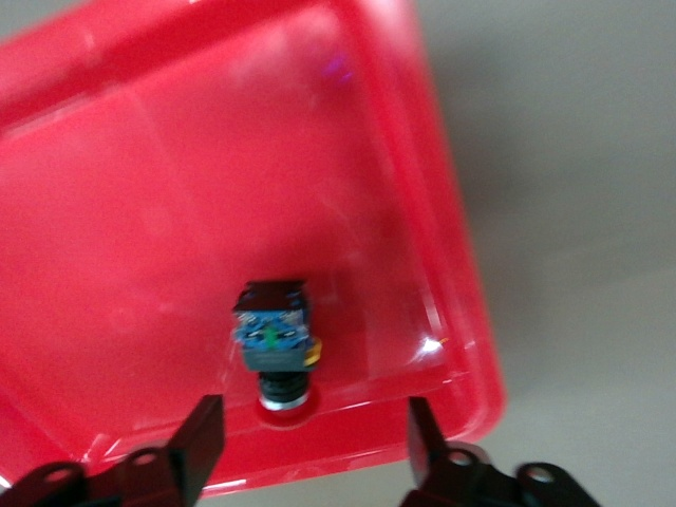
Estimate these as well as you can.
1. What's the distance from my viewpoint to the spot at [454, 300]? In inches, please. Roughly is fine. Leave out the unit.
8
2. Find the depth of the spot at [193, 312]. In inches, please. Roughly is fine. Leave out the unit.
9
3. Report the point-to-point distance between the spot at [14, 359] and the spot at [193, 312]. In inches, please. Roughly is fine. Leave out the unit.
5
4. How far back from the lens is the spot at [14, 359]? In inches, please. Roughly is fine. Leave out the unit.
10
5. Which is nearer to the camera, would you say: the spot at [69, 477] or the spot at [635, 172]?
spot at [69, 477]
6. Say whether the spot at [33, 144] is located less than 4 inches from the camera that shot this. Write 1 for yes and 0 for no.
0
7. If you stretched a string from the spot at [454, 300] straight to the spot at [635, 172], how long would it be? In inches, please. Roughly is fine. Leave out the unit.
4
